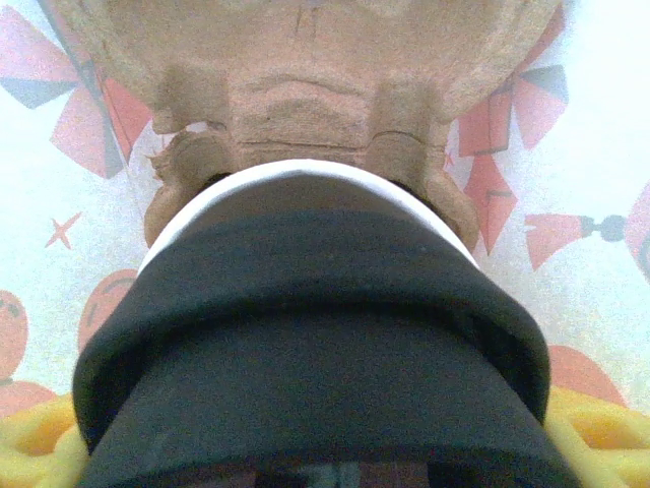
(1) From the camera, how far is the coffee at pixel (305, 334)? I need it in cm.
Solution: 5.9 cm
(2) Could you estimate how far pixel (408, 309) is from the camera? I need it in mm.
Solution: 66 mm
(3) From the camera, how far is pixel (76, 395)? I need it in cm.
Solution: 6.2 cm
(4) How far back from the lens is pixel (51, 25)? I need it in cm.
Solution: 14.4 cm
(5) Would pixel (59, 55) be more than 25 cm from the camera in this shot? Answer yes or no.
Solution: No
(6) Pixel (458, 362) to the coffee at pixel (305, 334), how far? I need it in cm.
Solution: 2.4 cm
